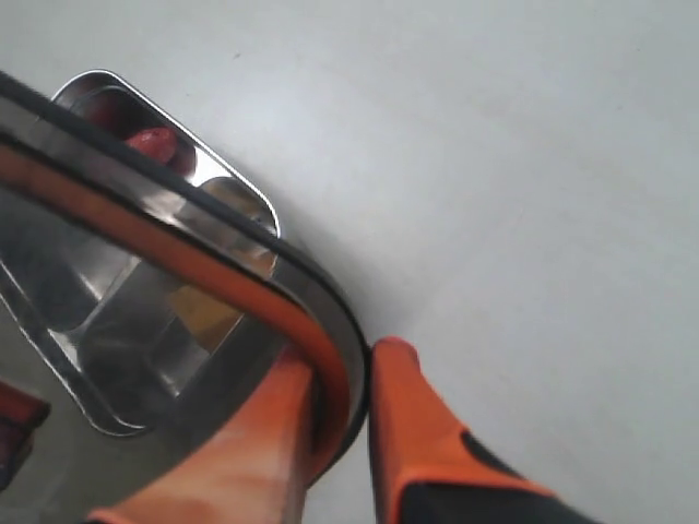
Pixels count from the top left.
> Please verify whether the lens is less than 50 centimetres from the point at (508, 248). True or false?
True
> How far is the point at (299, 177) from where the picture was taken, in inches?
14.4 inches
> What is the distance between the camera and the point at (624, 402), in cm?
25.6 centimetres
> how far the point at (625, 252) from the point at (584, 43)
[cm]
12.8 centimetres
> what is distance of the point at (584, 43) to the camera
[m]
0.316 metres
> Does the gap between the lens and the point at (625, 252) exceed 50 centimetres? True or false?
False
